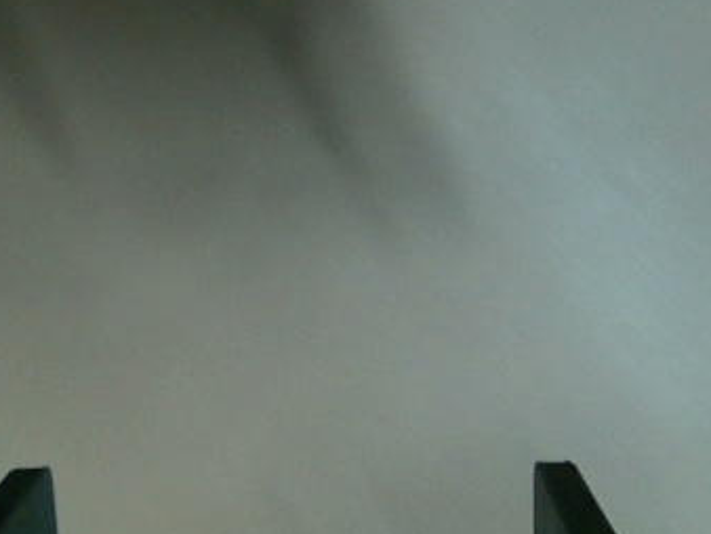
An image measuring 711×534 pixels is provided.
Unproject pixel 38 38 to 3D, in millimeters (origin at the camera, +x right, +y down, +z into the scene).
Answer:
(-108, -78, 269)

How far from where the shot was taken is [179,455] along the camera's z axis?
0.32 meters

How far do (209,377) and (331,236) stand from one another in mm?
71

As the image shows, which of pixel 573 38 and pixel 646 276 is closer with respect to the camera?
pixel 573 38

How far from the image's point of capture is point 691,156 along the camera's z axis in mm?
273

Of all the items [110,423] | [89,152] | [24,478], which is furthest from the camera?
[110,423]

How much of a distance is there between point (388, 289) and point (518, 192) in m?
0.06

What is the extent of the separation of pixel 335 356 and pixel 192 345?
5.3 centimetres

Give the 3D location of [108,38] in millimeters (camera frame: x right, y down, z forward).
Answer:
(-84, -77, 268)

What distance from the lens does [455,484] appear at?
0.32m

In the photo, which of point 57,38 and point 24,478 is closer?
point 24,478

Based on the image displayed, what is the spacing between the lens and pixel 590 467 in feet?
1.02

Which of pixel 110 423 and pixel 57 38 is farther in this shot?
pixel 110 423

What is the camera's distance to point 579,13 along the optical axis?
25.9 centimetres

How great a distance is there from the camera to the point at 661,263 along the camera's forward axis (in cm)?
28.5

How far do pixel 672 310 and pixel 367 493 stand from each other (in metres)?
0.13

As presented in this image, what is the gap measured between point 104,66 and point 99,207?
50mm

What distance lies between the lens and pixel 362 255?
28.9cm

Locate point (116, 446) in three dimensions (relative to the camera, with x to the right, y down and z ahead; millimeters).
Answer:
(-91, 68, 318)

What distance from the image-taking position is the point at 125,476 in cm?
32.2

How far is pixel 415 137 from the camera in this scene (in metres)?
0.27

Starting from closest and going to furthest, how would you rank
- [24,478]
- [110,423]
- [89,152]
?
[24,478], [89,152], [110,423]

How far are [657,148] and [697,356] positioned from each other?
0.08 m
